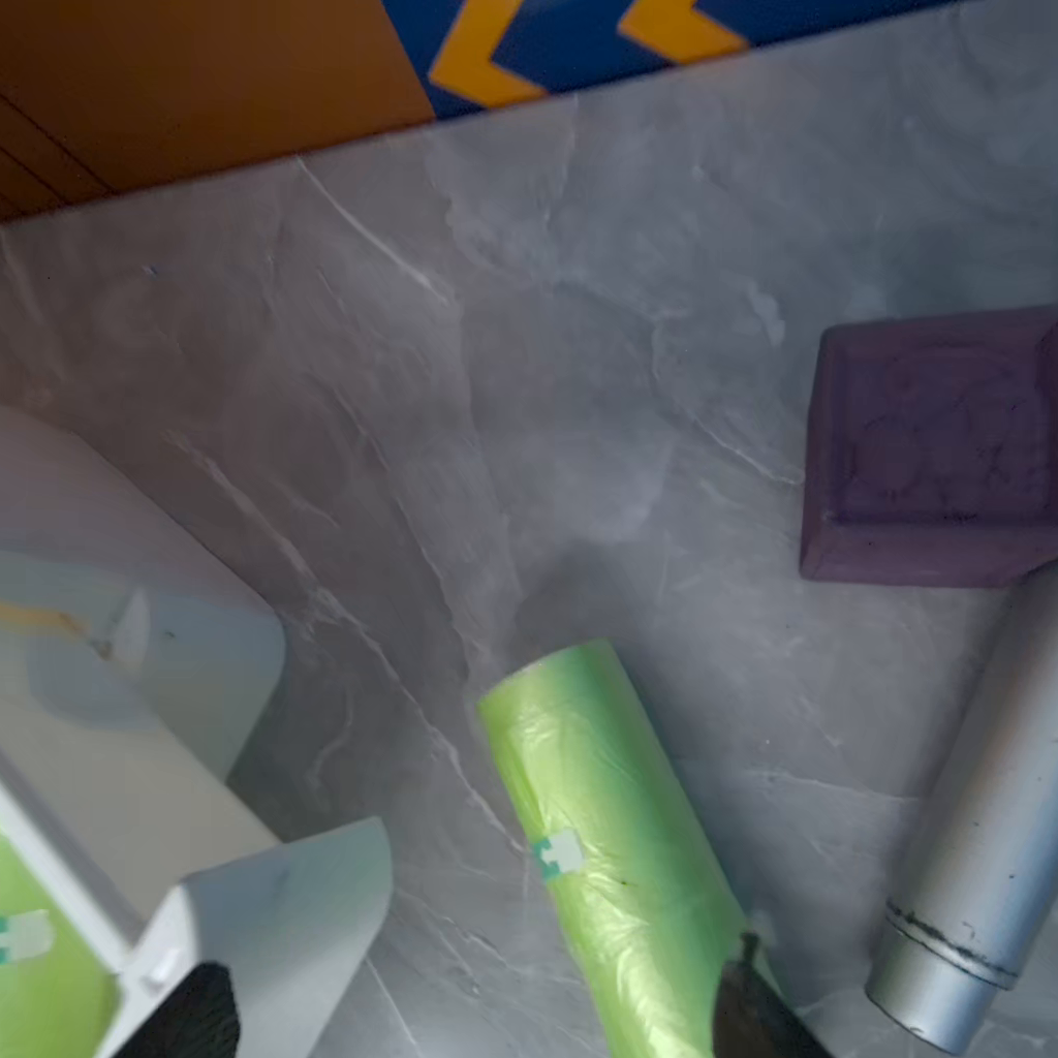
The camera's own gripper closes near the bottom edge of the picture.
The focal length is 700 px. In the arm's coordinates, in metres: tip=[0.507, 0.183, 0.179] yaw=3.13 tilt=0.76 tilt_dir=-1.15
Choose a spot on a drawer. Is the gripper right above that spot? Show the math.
Drawer: pixel (293, 983)
Where the gripper would land: (623, 886)
Gap right in the picture ≈ -0.062 m
Gap up in the picture ≈ -0.014 m
Picture right, in the arm's axes = (cos(yaw), sin(yaw)) = (cos(3.13), sin(3.13)) = (-1.000, 0.012)
Picture up, in the arm's axes = (-sin(yaw), cos(yaw)) = (-0.012, -1.000)
Move = gap right × picture right + gap up × picture up = -0.062 × (-1.000, 0.012) + (-0.014) × (-0.012, -1.000) = (0.062, 0.013) m
New position = tip + move = (0.507, 0.183) + (0.062, 0.013) = (0.569, 0.196) m
Distance to move = √(0.062² + 0.013²) = 0.063 m
Lined up (within 0.02 m)? 0.063 ≥ 0.02, so no
